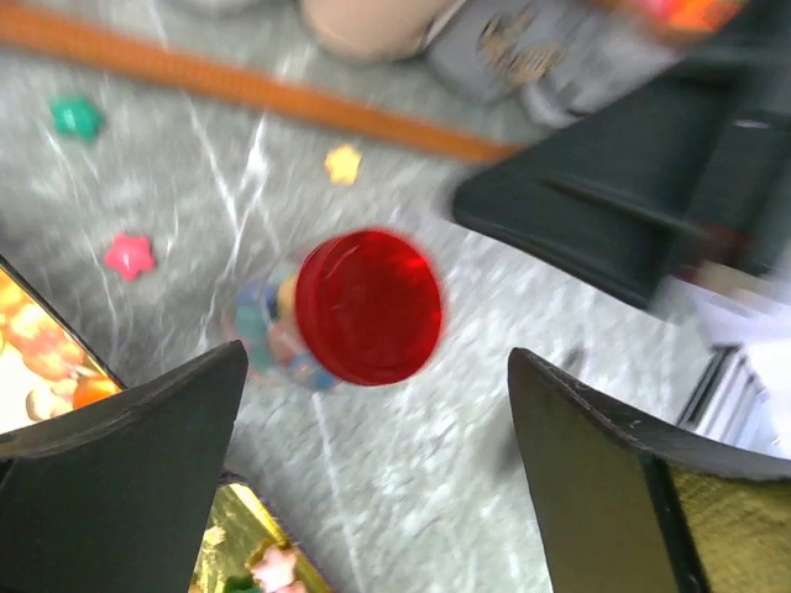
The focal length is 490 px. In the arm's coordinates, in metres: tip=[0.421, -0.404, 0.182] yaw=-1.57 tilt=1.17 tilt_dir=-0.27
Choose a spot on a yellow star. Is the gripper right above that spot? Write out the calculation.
Yellow star: pixel (341, 163)
Going straight down, the gripper lands at: (328, 363)
Offset right in the image ≈ 0.053 m
Offset up in the image ≈ 0.142 m
Image right, in the arm's axes = (cos(yaw), sin(yaw)) = (cos(-1.57), sin(-1.57)) = (0.001, -1.000)
Image up, in the arm's axes = (-sin(yaw), cos(yaw)) = (1.000, 0.001)
Move = offset right * image right + offset up * image up = 0.053 * (0.001, -1.000) + 0.142 * (1.000, 0.001) = (0.142, -0.053) m
New position = tip + move = (0.421, -0.404) + (0.142, -0.053) = (0.563, -0.457) m
Distance to move = sqrt(0.142^2 + (-0.053)^2) = 0.152 m
Lined up (within 0.02 m)? 0.152 >= 0.02, so no
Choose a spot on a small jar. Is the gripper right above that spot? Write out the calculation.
Small jar: pixel (347, 309)
Going straight down, the gripper lands at: (328, 363)
Offset right in the image ≈ 0.007 m
Offset up in the image ≈ 0.021 m
Image right, in the arm's axes = (cos(yaw), sin(yaw)) = (cos(-1.57), sin(-1.57)) = (0.001, -1.000)
Image up, in the arm's axes = (-sin(yaw), cos(yaw)) = (1.000, 0.001)
Move = offset right * image right + offset up * image up = 0.007 * (0.001, -1.000) + 0.021 * (1.000, 0.001) = (0.021, -0.007) m
New position = tip + move = (0.421, -0.404) + (0.021, -0.007) = (0.442, -0.411) m
Distance to move = sqrt(0.021^2 + (-0.007)^2) = 0.022 m
Lined up (within 0.02 m)? 0.022 >= 0.02, so no
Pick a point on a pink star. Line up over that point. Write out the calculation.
Pink star: pixel (127, 256)
Going straight down, the gripper lands at: (328, 363)
Offset right in the image ≈ -0.065 m
Offset up in the image ≈ 0.059 m
Image right, in the arm's axes = (cos(yaw), sin(yaw)) = (cos(-1.57), sin(-1.57)) = (0.001, -1.000)
Image up, in the arm's axes = (-sin(yaw), cos(yaw)) = (1.000, 0.001)
Move = offset right * image right + offset up * image up = -0.065 * (0.001, -1.000) + 0.059 * (1.000, 0.001) = (0.059, 0.065) m
New position = tip + move = (0.421, -0.404) + (0.059, 0.065) = (0.480, -0.339) m
Distance to move = sqrt(0.059^2 + 0.065^2) = 0.088 m
Lined up before moving (within 0.02 m)? 0.088 >= 0.02, so no
